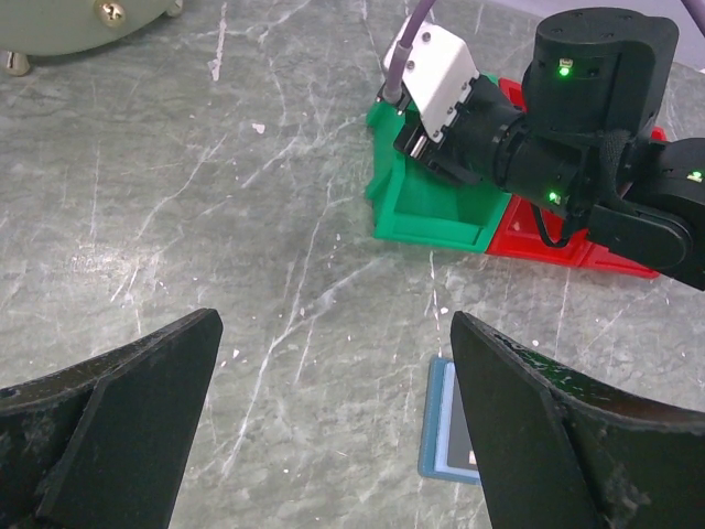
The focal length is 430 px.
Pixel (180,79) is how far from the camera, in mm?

417 mm

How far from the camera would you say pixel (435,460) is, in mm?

375 mm

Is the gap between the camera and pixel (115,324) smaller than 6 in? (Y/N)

N

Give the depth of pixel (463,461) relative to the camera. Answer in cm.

38.1 cm

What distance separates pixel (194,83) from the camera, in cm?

42.2 cm

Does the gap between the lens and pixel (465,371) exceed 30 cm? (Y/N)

N

